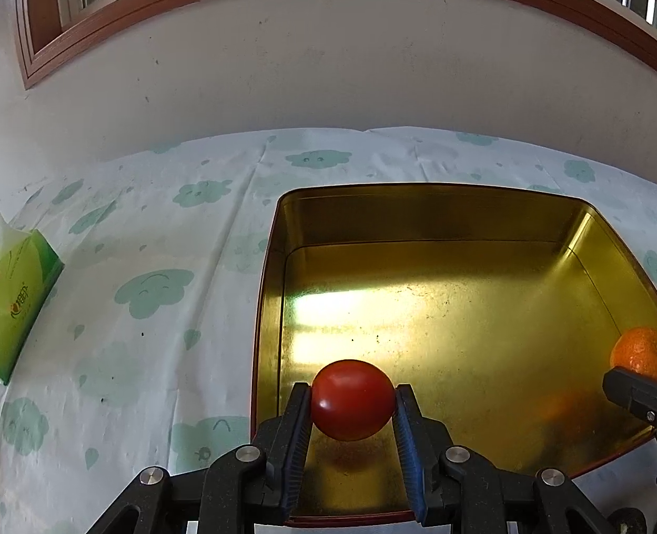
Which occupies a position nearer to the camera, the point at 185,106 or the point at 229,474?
the point at 229,474

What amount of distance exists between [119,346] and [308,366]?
0.434ft

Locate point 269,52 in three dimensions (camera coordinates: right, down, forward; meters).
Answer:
(-0.097, -0.341, 0.423)

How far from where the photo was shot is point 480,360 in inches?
6.36

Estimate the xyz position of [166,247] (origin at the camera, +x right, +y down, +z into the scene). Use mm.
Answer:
(-136, -20, 248)

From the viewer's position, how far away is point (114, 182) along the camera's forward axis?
14.02 inches

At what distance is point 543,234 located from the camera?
0.695 ft

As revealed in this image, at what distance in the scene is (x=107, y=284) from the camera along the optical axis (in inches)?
8.78

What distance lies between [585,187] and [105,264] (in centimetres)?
53.0

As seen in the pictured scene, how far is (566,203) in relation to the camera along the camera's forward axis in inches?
7.48

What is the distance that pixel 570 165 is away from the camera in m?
0.334

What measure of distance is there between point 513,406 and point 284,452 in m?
0.133

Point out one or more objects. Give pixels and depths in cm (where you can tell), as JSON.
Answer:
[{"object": "red tomato", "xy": [352, 407], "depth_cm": 9.4}, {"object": "green tissue pack", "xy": [2, 304]}, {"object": "bench", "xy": [139, 247], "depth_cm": 25.2}]

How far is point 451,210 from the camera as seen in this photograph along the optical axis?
20.3cm

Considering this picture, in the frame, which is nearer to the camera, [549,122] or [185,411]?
[185,411]

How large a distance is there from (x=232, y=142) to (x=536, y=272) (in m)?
0.362

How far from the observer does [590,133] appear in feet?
1.401

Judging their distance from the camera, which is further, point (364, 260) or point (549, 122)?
point (549, 122)
